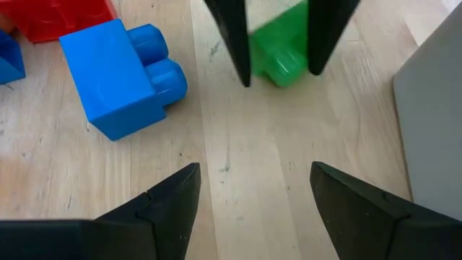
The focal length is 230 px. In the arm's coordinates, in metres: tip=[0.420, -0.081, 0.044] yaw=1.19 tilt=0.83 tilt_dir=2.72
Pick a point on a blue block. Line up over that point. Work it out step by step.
Blue block: pixel (118, 76)
Going straight down, the gripper lands at: (246, 190)
Offset right in the picture ≈ -0.075 m
Offset up in the picture ≈ 0.056 m
Picture right, in the arm's axes = (cos(yaw), sin(yaw)) = (cos(1.19), sin(1.19)) = (0.372, 0.928)
Picture up, in the arm's axes = (-sin(yaw), cos(yaw)) = (-0.928, 0.372)
Move = offset right · picture right + offset up · picture up = -0.075 · (0.372, 0.928) + 0.056 · (-0.928, 0.372) = (-0.080, -0.049) m
New position = tip + move = (0.420, -0.081) + (-0.080, -0.049) = (0.340, -0.130) m
Distance to move = √((-0.080)² + (-0.049)²) = 0.094 m
Lined up already (within 0.02 m)? 0.094 ≥ 0.02, so no
